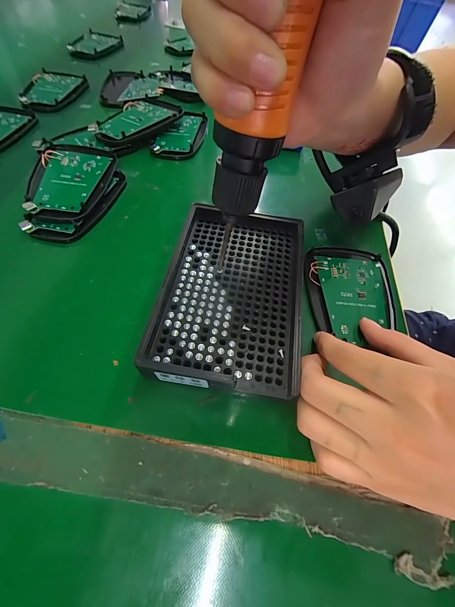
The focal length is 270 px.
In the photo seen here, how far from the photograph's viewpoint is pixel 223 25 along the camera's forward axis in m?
0.087

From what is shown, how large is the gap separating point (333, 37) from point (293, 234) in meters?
0.127

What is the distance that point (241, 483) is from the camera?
0.136 metres

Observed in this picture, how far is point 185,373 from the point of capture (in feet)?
0.496

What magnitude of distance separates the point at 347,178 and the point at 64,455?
25.8cm

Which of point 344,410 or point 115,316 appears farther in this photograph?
point 115,316

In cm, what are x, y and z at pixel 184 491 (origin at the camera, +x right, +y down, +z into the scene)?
(-2.2, 9.4, 13.4)

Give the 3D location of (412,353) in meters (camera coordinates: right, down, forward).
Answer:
(0.103, 0.028, 0.149)

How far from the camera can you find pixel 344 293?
0.198 meters

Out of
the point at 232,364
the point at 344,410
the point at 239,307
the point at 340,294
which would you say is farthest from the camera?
the point at 340,294

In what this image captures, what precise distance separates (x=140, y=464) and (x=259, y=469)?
0.062 meters

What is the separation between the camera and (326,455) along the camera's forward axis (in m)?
0.129

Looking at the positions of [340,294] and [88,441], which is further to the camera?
[340,294]

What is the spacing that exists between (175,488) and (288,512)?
0.187ft

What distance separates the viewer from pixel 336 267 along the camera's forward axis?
0.211 meters

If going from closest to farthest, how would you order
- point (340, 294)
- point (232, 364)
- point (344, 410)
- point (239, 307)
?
point (344, 410) < point (232, 364) < point (239, 307) < point (340, 294)

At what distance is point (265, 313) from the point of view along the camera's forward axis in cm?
17.6

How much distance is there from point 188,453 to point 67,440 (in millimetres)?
65

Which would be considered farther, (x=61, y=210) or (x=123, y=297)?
(x=61, y=210)

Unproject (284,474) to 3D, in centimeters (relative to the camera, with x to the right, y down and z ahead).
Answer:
(3.0, 9.0, 14.1)

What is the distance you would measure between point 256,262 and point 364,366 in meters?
0.102

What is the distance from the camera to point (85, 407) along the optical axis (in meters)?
0.152

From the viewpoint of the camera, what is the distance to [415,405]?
0.353 ft
